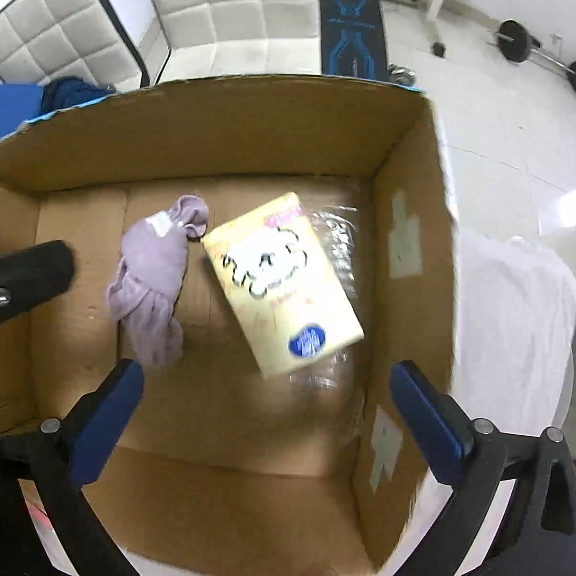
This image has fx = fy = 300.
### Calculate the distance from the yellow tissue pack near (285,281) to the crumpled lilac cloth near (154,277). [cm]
8.0 centimeters

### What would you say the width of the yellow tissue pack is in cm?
5.6 centimeters

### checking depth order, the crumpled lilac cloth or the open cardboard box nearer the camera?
The open cardboard box

